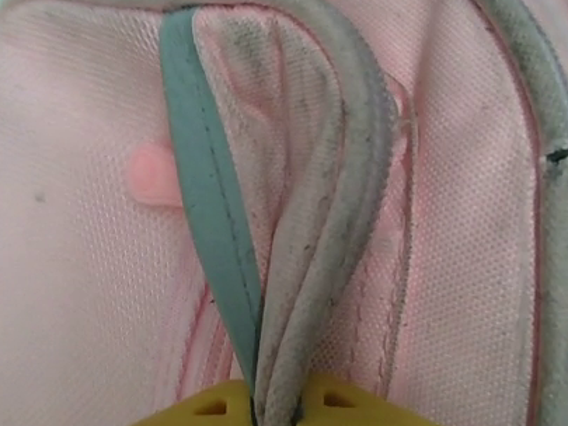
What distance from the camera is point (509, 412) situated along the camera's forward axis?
92mm

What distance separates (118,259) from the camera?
0.419ft

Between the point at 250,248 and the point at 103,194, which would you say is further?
the point at 103,194

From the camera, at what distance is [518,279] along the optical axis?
95 millimetres

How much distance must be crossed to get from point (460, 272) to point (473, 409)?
0.076 ft

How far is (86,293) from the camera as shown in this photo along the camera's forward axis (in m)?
0.130

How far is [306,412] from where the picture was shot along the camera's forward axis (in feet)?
0.257

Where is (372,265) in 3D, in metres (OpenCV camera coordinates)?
(0.016, 0.010, 0.103)

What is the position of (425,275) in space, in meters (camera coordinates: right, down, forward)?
(0.026, 0.011, 0.101)

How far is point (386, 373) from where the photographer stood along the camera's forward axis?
10.0 centimetres

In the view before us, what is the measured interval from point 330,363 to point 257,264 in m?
0.023

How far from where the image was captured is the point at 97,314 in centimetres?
12.9

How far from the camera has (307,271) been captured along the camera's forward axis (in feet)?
0.281

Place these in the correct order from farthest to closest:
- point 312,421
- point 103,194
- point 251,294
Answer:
point 103,194
point 251,294
point 312,421

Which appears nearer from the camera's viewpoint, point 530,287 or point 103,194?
point 530,287

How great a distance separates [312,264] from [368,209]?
1.2 centimetres

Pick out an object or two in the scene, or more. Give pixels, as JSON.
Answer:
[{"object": "grey-blue strap", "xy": [209, 206]}]

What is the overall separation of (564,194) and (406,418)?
5.0cm
